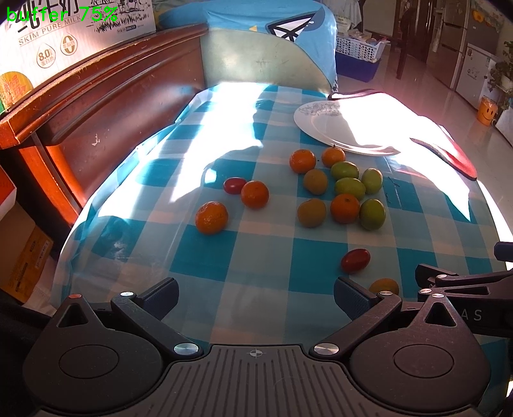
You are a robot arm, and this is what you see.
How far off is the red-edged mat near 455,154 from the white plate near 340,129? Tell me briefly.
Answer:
Roughly 227 millimeters.
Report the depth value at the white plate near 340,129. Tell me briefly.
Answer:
Estimated at 365 millimeters.
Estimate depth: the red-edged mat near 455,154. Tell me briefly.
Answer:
I'd estimate 307 millimeters.
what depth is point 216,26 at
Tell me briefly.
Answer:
About 411 millimeters.
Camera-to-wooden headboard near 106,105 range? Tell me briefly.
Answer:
237 millimeters.
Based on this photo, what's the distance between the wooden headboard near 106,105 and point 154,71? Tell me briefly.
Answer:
Roughly 126 millimeters in a straight line.
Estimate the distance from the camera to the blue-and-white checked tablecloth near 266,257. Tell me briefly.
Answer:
I'd say 223 millimeters.
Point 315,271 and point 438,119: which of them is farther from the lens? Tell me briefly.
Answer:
I think point 438,119.
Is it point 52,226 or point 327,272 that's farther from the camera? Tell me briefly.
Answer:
The farther one is point 52,226.
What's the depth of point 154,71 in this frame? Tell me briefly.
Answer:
Looks like 312 millimeters.
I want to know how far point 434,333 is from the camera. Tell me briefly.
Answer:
53 millimeters from the camera.
